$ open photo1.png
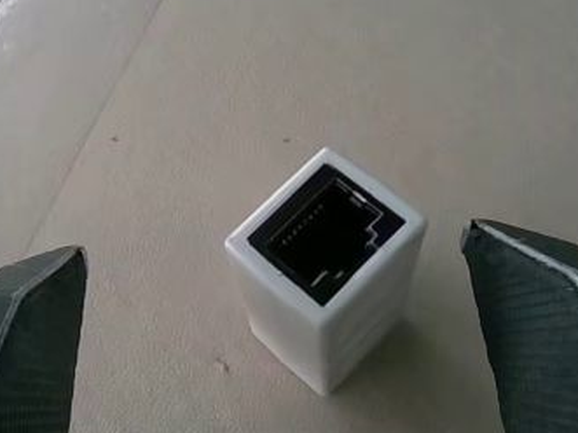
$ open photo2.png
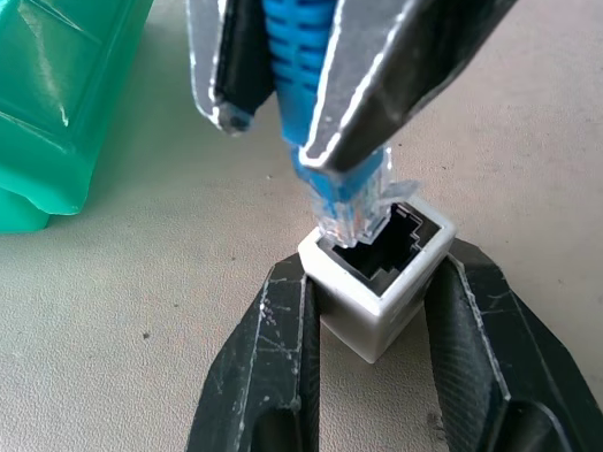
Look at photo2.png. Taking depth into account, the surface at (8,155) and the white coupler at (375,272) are 6.9 centimeters apart.
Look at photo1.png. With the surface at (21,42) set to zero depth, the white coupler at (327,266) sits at -6.6 centimeters.
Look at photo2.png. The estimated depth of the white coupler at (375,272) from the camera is 7.8 centimeters.
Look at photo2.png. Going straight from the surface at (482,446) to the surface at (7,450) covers 8.9 centimeters.
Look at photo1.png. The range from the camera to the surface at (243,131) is 14.8 centimeters.
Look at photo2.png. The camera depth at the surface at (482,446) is 6.5 centimeters.
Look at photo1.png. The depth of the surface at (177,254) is 13.7 centimeters.
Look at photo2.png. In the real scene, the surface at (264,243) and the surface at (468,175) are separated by 5.4 centimeters, point to point.
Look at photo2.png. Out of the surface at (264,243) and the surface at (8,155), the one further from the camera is the surface at (264,243).
